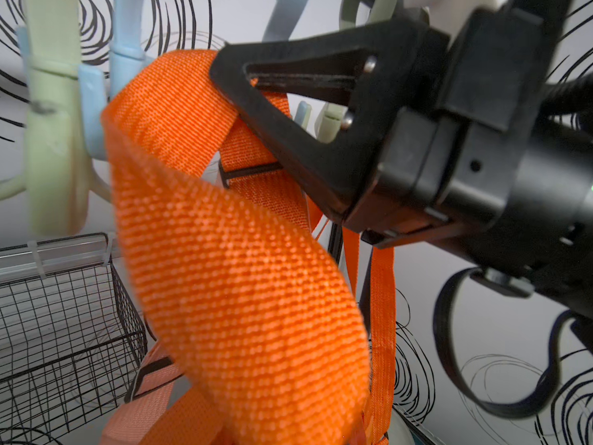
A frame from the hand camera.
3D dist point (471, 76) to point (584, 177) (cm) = 4.9
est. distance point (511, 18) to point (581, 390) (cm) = 63.4
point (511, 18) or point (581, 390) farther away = point (581, 390)
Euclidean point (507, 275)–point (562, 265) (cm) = 1.5
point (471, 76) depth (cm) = 5.9
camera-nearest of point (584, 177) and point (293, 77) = point (584, 177)
